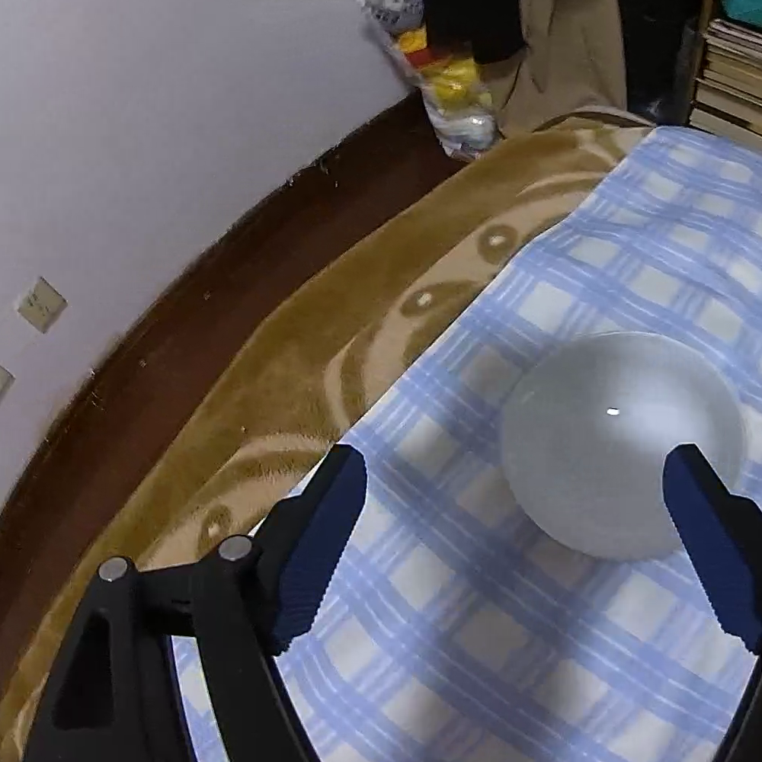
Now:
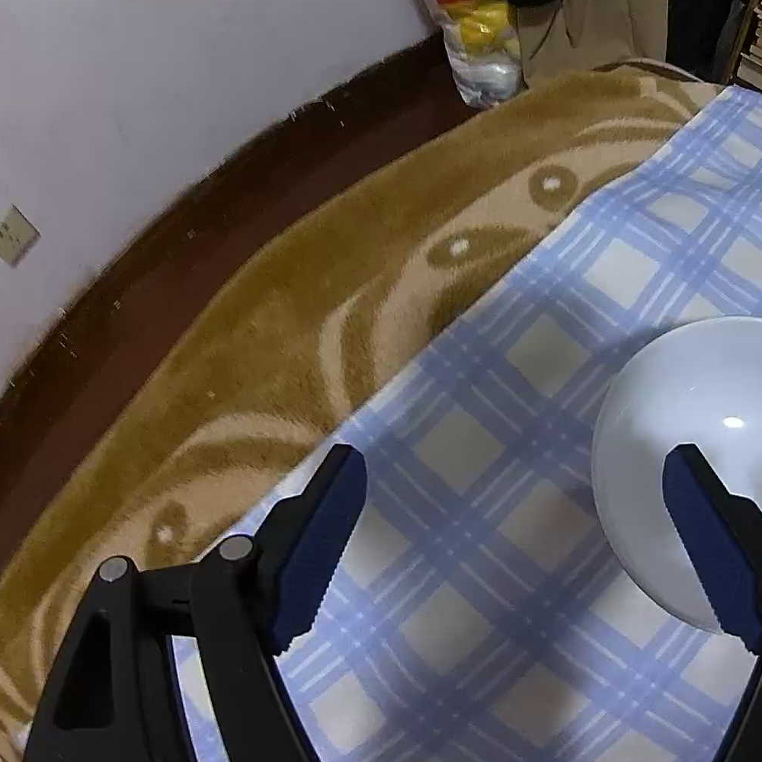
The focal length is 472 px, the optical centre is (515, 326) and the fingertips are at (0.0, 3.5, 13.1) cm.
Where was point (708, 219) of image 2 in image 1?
[619, 255]
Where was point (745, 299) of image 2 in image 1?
[647, 316]
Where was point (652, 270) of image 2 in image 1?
[569, 302]
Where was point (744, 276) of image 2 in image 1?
[649, 299]
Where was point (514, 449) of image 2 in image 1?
[467, 444]
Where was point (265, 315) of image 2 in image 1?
[281, 362]
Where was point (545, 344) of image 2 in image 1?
[488, 367]
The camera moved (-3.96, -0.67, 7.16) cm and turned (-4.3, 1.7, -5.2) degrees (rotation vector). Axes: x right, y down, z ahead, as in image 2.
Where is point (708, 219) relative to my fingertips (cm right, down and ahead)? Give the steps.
Same point in image 1: (619, 255)
Lens distortion: too large to triangulate
Depth ≈ 24.2 cm
Right of the camera ≈ 10.7 cm
Down from the camera ≈ -5.9 cm
From the fingertips = (right, down, depth) - fingertips = (10.7, -5.9, 24.2) - (0.0, 3.5, 13.1) = (10.7, -9.4, 11.1) cm
Between the fingers? no
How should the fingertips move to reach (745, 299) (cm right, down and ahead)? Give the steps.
Same point in image 1: (647, 316)
Lens distortion: too large to triangulate
Depth ≈ 21.6 cm
Right of the camera ≈ 11.5 cm
Down from the camera ≈ -1.4 cm
From the fingertips = (right, down, depth) - fingertips = (11.5, -1.4, 21.6) - (0.0, 3.5, 13.1) = (11.5, -4.9, 8.5) cm
Between the fingers? no
